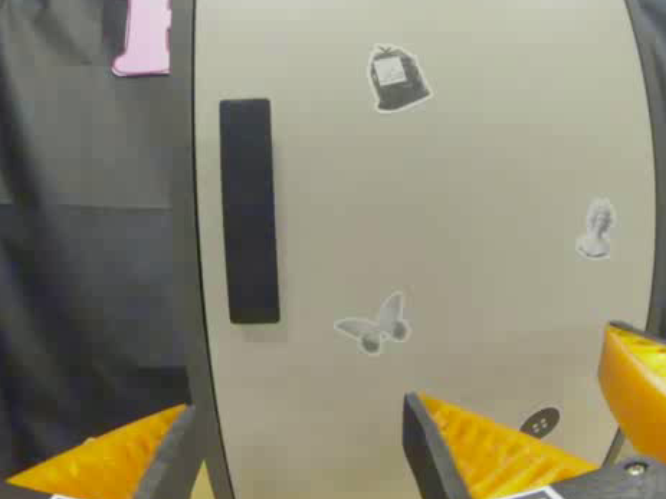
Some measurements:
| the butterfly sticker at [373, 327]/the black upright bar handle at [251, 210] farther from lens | The butterfly sticker |
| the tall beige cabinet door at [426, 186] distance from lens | 31.0 centimetres |
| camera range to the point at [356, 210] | 30.6 centimetres |
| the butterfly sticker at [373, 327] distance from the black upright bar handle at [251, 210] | 13.1 centimetres |
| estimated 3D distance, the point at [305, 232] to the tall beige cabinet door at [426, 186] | 9.0 centimetres |
